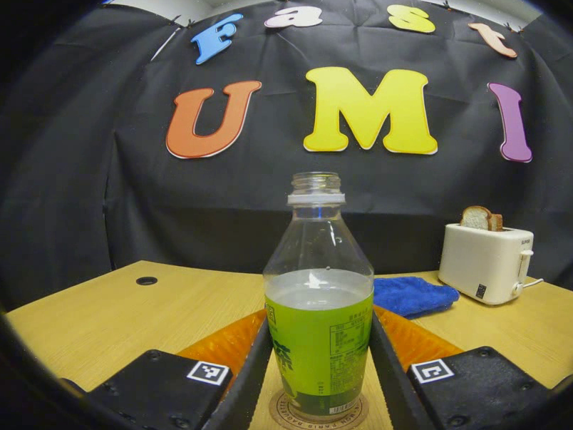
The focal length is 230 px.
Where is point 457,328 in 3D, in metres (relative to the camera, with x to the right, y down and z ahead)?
(0.244, 0.193, 0.219)

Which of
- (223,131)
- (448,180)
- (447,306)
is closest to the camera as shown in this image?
(447,306)

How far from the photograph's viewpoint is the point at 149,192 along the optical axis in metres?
0.564

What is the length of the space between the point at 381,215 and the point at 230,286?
1.209ft

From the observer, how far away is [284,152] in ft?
1.662

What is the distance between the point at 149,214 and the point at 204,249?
22.0 cm

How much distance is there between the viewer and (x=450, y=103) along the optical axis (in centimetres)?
40.9

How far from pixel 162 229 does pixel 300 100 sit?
0.536 meters

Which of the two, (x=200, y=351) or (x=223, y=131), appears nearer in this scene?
(x=200, y=351)

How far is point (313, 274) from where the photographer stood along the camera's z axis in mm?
96

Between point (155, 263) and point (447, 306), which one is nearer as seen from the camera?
point (447, 306)

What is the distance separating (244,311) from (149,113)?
0.706 meters

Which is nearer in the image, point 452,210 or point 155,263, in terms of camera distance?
point 452,210

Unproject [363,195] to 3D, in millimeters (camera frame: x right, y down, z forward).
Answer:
(167, -48, 472)

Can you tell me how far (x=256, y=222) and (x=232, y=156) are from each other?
0.193 meters

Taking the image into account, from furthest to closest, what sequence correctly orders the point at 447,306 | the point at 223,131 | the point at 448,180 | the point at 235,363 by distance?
1. the point at 223,131
2. the point at 448,180
3. the point at 447,306
4. the point at 235,363

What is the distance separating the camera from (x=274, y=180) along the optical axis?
0.507m

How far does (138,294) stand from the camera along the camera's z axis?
1.120 feet

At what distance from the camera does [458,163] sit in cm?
41.6

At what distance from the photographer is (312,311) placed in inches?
3.49

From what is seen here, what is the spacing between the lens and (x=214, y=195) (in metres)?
0.531

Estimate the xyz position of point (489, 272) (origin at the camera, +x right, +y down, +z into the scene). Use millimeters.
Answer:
(350, 116, 261)

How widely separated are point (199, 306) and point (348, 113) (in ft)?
1.817
